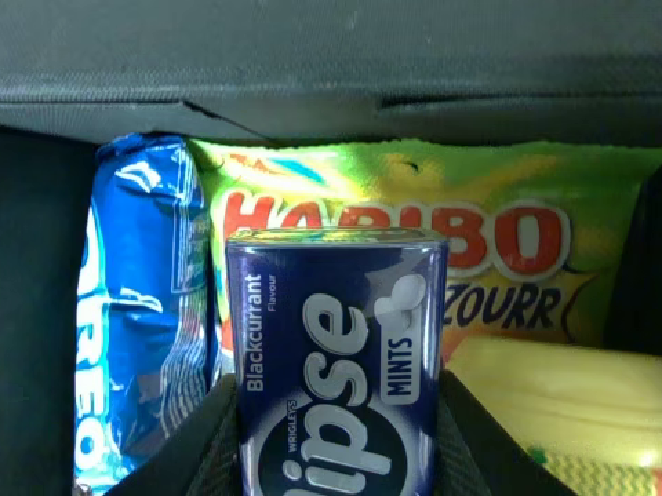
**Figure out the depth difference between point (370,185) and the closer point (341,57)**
around 52 millimeters

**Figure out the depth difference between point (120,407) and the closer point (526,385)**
around 53 millimeters

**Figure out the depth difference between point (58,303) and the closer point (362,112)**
around 57 millimeters

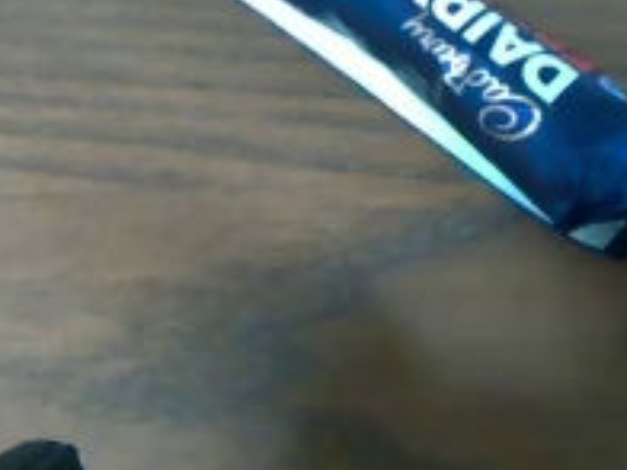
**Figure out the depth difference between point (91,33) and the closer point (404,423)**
around 42 millimeters

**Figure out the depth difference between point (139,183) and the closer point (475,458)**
around 32 millimeters

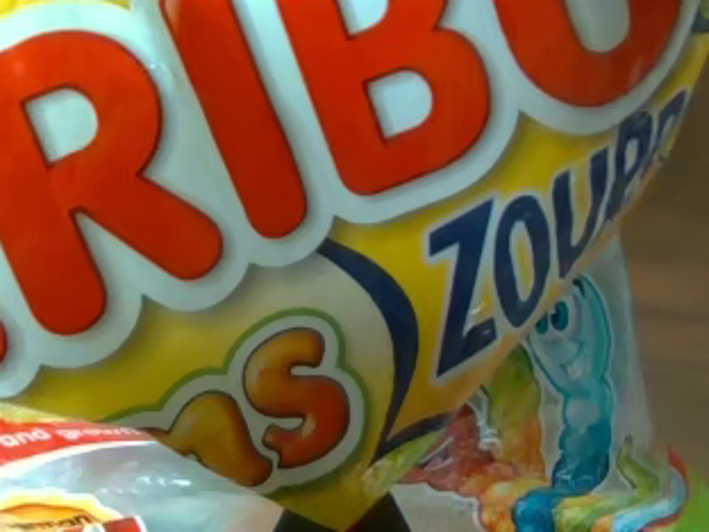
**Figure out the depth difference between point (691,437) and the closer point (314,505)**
around 228 millimeters

